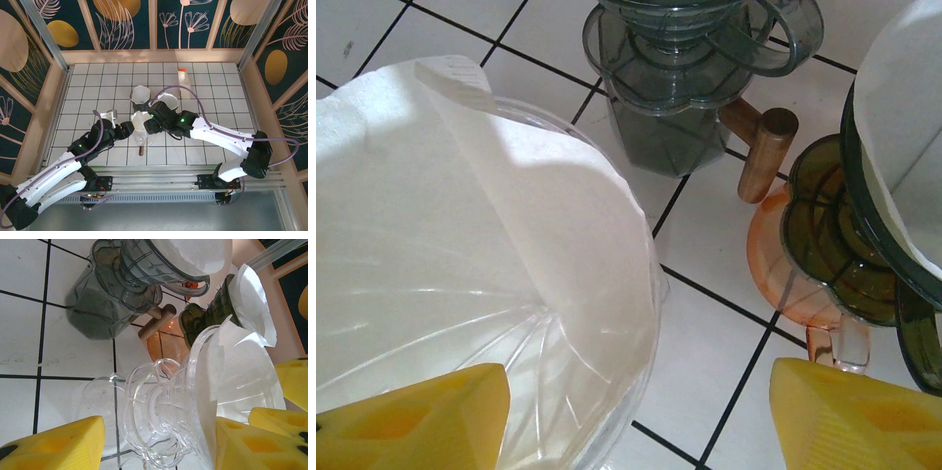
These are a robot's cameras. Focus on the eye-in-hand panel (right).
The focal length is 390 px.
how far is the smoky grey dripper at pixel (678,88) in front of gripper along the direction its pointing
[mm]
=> Looks like 139mm.
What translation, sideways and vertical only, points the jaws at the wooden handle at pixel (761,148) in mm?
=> 67mm to the right and 25mm up in the tool frame.
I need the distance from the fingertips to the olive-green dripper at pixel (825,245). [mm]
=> 124mm.
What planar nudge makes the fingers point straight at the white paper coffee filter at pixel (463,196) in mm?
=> That's 52mm to the left and 32mm up.
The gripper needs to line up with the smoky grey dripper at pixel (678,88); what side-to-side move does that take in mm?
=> It comes to 22mm to the right.
